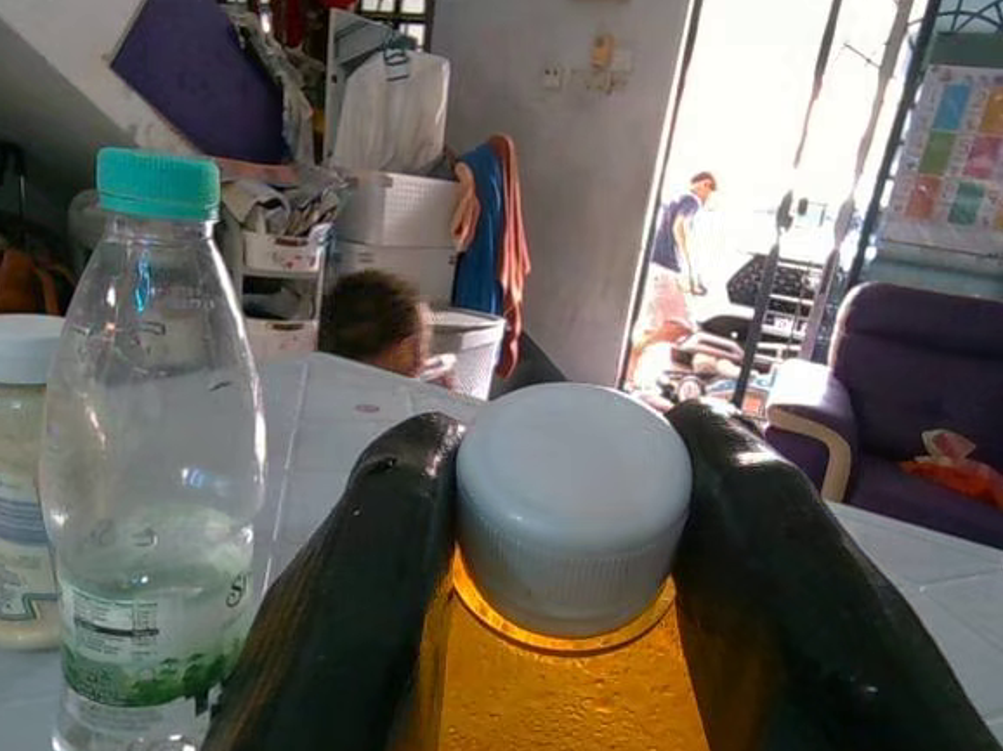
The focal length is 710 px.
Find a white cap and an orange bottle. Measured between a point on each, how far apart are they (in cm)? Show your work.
White cap: at (575, 476), depth ≈ 7.8 cm
Orange bottle: at (570, 718), depth ≈ 9.4 cm
Offset in the image plane ≈ 3.4 cm
Depth offset = 9.4 - 7.8 = 1.6 cm
Distance = √(offset in the image plane² + depth offset²) = √(3.4² + 1.6²) = 3.8 cm
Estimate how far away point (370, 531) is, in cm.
6.5
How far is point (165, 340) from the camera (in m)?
0.19
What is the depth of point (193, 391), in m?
0.19
